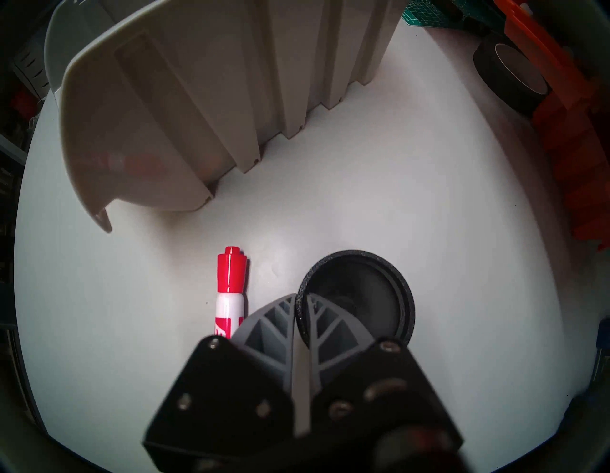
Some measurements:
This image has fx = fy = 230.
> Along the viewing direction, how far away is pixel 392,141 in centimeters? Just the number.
17.8
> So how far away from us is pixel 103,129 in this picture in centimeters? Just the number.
6.7
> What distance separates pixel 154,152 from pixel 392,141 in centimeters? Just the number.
16.5
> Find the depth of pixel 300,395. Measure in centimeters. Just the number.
13.3
